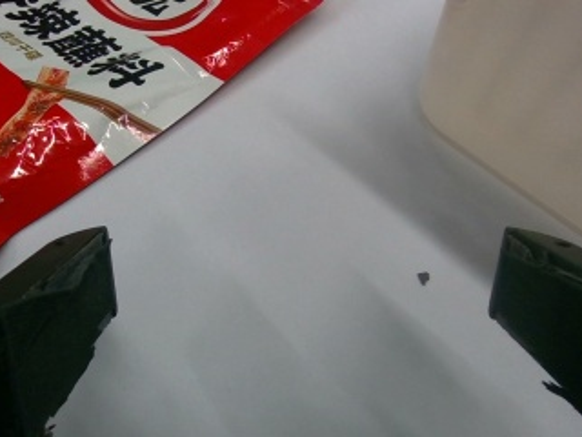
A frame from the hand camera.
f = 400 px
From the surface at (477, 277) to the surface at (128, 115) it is 0.143 m.
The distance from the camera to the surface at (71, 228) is 0.136 m.
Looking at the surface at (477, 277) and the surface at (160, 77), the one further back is the surface at (160, 77).
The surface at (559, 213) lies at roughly 0.142 m from the camera.
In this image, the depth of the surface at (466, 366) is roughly 0.121 m.
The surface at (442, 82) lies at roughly 0.145 m from the camera.
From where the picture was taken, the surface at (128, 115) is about 0.155 m away.
